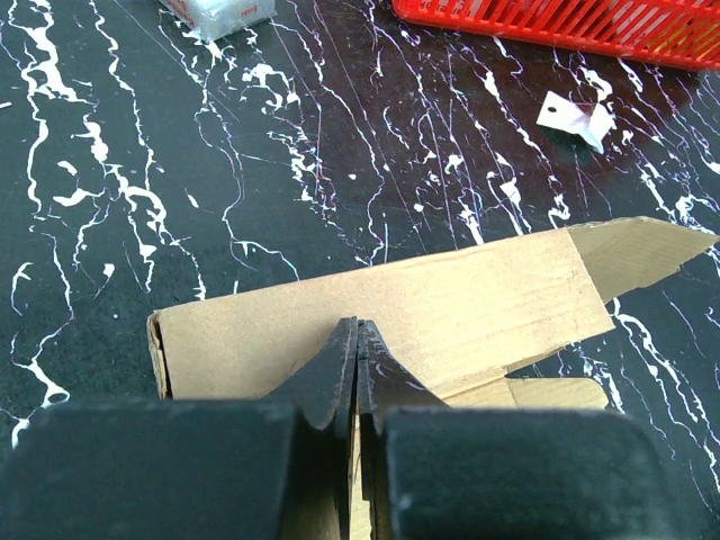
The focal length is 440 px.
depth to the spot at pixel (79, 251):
8.9 inches
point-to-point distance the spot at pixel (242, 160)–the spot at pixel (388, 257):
4.3 inches
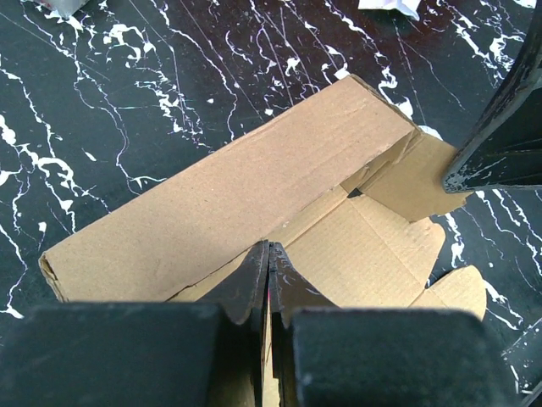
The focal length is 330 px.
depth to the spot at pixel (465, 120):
11.8 inches
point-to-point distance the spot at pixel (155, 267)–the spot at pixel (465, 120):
11.7 inches
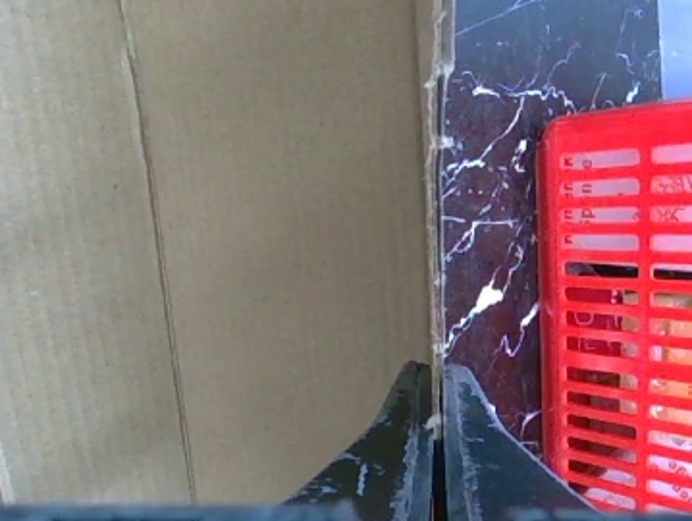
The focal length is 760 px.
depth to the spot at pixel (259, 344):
7.7 inches
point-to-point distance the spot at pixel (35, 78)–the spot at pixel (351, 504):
5.6 inches
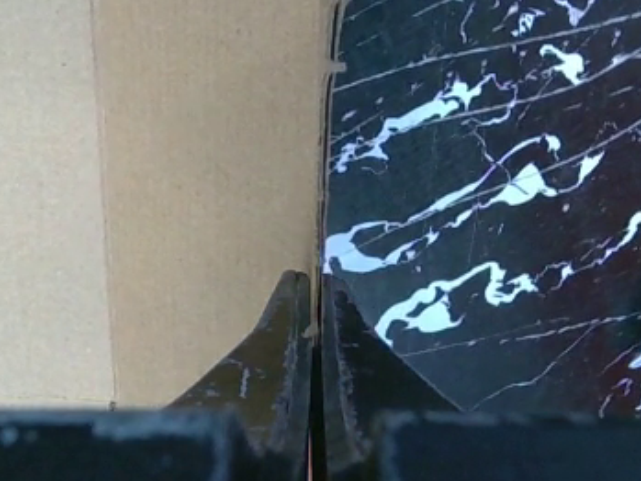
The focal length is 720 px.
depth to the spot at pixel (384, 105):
9.8 inches
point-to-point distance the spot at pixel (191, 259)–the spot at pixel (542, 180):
5.6 inches
